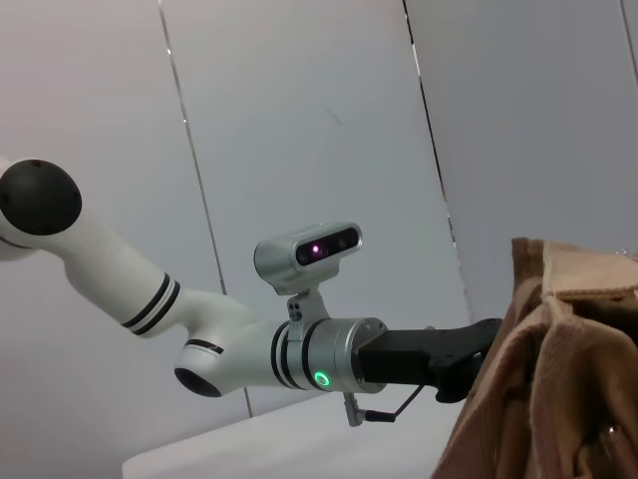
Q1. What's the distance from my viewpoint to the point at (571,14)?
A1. From the lens, the point at (571,14) is about 0.726 meters away.

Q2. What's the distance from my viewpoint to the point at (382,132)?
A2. From the lens, the point at (382,132) is about 1.008 meters away.

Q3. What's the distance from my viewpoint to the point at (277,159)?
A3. From the lens, the point at (277,159) is about 0.947 meters away.

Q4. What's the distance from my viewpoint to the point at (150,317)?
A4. From the lens, the point at (150,317) is about 0.585 meters away.

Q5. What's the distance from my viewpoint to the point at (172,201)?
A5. From the lens, the point at (172,201) is about 0.893 meters away.

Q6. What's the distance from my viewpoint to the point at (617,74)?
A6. From the lens, the point at (617,74) is about 0.686 meters away.

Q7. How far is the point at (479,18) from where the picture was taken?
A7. From the viewpoint of this photo, the point at (479,18) is 0.871 meters away.

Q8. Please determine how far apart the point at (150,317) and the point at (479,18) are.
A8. In the real scene, the point at (150,317) and the point at (479,18) are separated by 0.623 meters, point to point.

